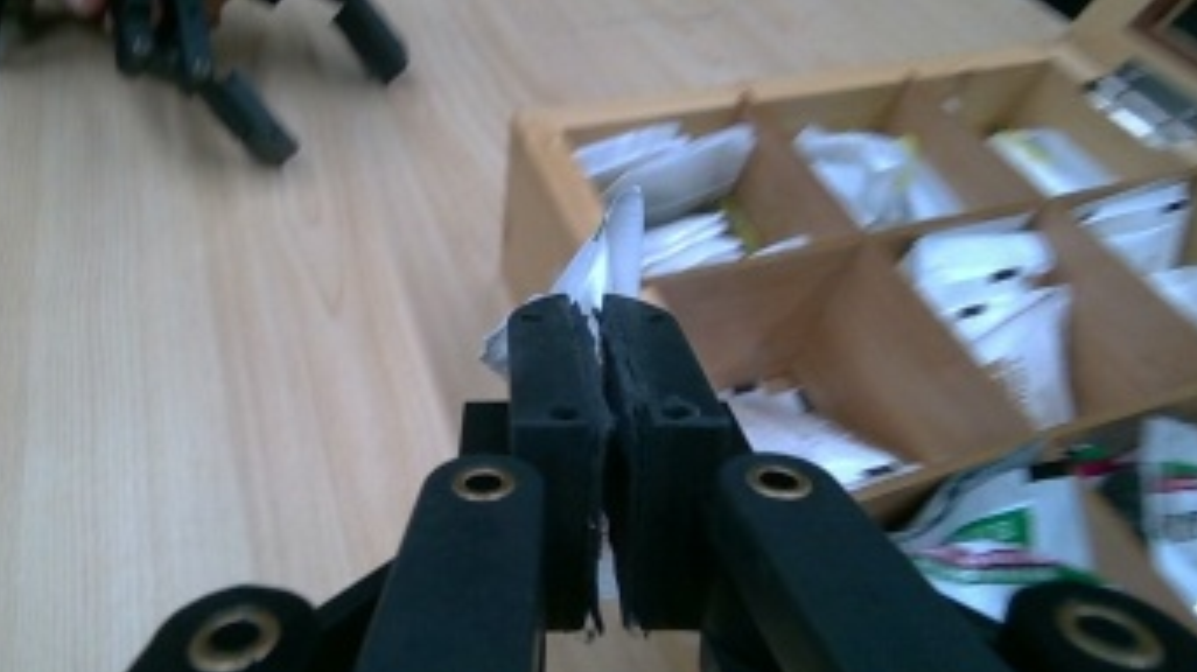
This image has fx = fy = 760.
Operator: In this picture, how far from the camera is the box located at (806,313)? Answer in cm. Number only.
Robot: 23
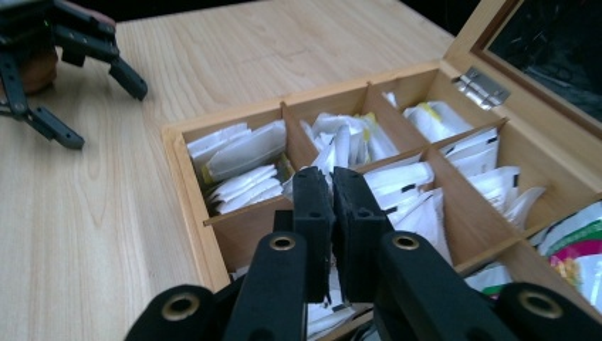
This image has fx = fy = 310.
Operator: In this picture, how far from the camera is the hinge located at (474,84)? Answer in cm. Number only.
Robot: 24
